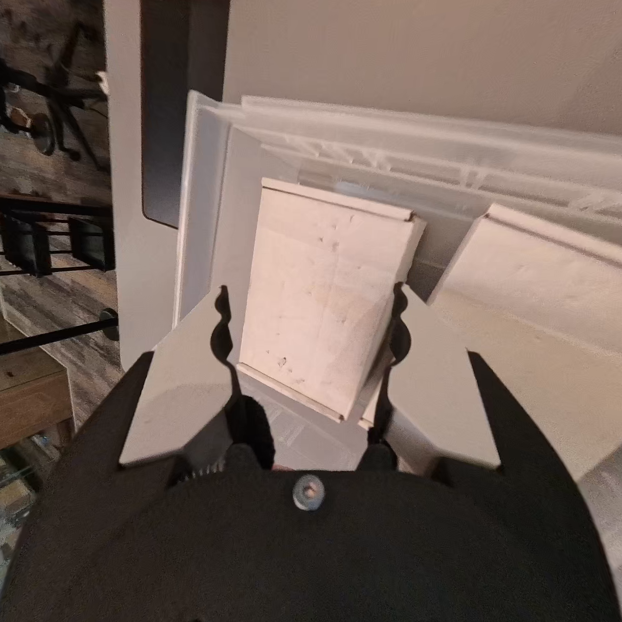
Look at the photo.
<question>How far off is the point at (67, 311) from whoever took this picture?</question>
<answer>2197 mm</answer>
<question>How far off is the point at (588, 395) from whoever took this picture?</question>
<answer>129 mm</answer>
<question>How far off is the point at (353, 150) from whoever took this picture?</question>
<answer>150 mm</answer>
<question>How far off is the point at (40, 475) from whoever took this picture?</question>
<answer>3674 mm</answer>
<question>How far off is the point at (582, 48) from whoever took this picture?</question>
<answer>140 mm</answer>
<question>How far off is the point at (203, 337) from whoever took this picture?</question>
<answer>93 mm</answer>
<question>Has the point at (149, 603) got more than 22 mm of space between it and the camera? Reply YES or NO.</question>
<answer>YES</answer>
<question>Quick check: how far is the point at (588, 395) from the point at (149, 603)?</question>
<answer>184 mm</answer>
